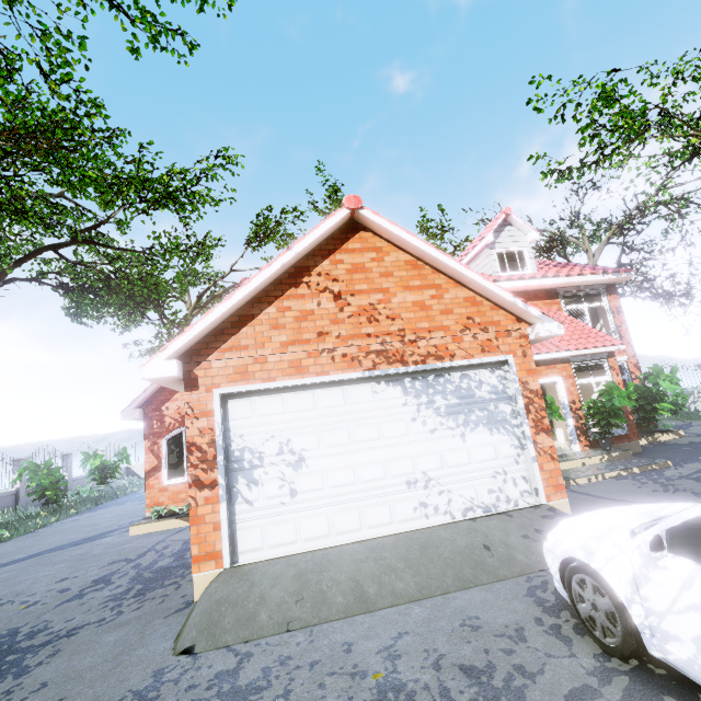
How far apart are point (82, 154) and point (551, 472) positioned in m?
17.3

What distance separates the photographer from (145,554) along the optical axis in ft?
24.1

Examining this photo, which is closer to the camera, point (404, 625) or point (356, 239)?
point (404, 625)

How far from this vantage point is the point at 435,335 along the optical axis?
6219 mm

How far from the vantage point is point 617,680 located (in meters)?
2.58

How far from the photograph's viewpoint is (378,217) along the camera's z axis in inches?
245

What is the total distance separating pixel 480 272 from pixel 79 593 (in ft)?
49.4

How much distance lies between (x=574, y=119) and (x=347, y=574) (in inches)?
565

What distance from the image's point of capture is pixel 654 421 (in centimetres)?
1212

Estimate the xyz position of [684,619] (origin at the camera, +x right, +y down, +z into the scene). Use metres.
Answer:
(2.14, 1.72, 2.24)

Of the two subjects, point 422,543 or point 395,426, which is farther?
point 395,426

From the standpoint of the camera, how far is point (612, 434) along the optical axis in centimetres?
971

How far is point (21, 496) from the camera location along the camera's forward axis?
15.0 meters

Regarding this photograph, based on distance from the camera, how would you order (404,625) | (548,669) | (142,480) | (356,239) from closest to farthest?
1. (548,669)
2. (404,625)
3. (356,239)
4. (142,480)

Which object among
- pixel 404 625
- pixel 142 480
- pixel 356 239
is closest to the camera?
pixel 404 625

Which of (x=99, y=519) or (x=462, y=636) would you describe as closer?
(x=462, y=636)

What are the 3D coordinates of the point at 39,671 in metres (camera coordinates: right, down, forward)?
(-3.28, 3.40, 3.71)

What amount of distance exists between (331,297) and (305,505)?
340 cm

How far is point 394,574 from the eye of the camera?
4.49 m

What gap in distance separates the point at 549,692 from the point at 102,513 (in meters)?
15.9

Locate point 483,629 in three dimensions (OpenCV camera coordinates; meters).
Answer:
(1.29, 2.69, 3.39)

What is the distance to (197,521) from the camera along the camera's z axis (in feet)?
16.5

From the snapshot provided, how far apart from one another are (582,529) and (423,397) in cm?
307
